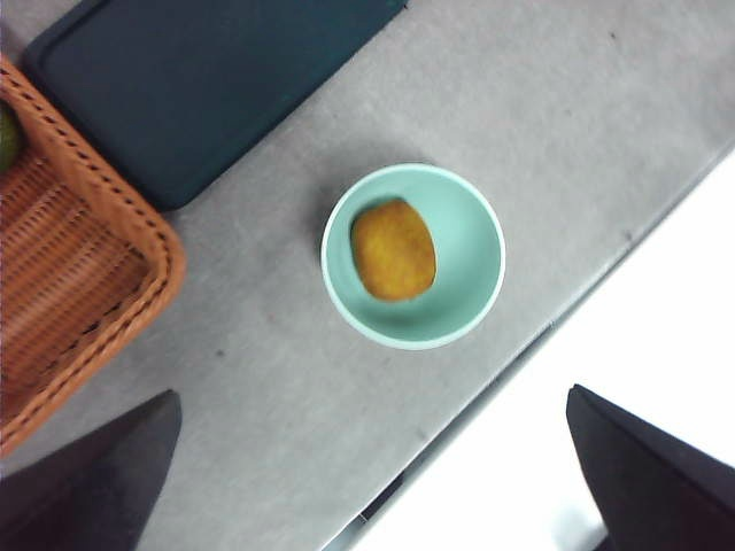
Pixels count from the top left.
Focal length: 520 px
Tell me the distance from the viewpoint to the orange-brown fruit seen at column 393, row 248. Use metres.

The orange-brown fruit seen at column 393, row 248 sits about 0.349 metres away.

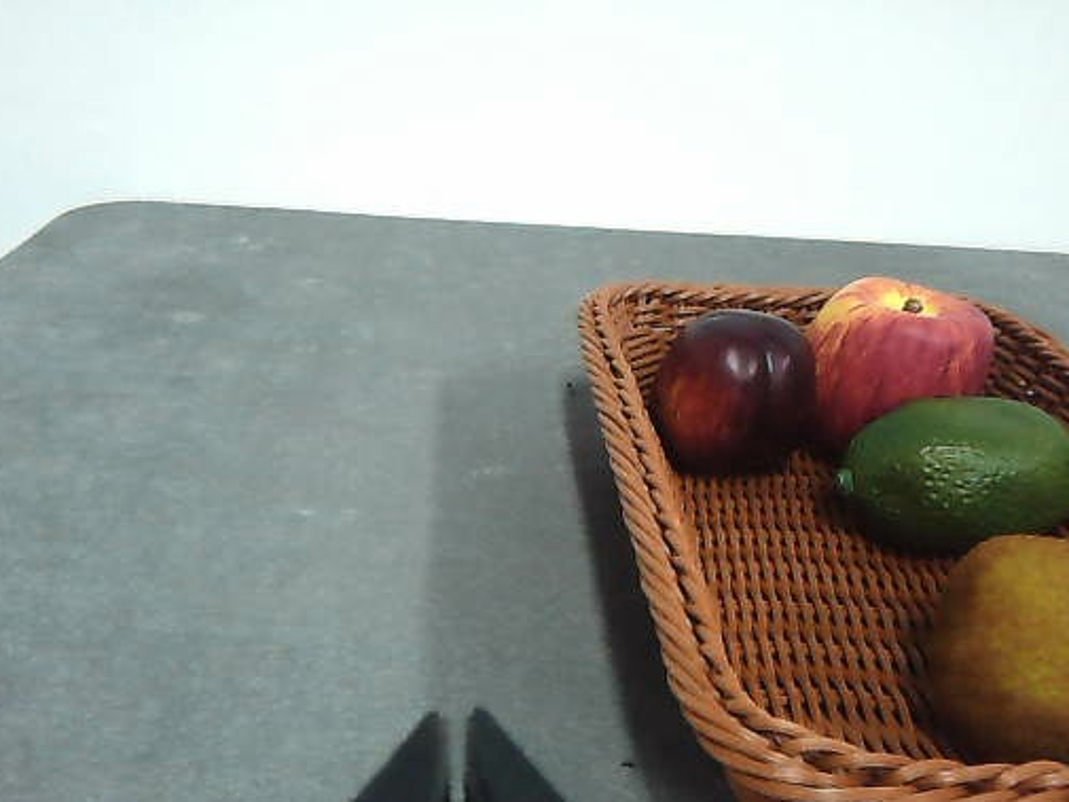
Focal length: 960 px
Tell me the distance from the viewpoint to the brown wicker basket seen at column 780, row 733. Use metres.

The brown wicker basket seen at column 780, row 733 sits about 0.199 metres away.

